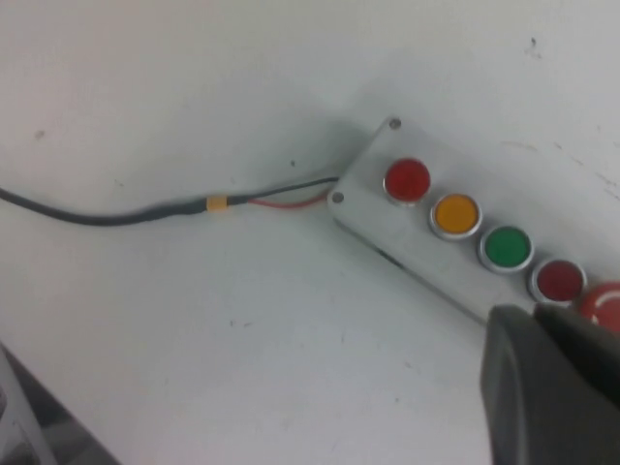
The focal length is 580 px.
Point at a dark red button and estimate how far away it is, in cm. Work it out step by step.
Pixel: (408, 178)
Edges: (390, 197), (423, 164)
Apparent size = sqrt((423 - 390)^2 + (197 - 164)^2) = 47 px
Real size ≈ 2.6 cm
Depth = focal length * real size / apparent size = 580 * 2.6 / 47 = 32.1 cm
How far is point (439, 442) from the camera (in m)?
0.391
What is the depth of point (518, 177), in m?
0.412
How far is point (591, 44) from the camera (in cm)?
42.5
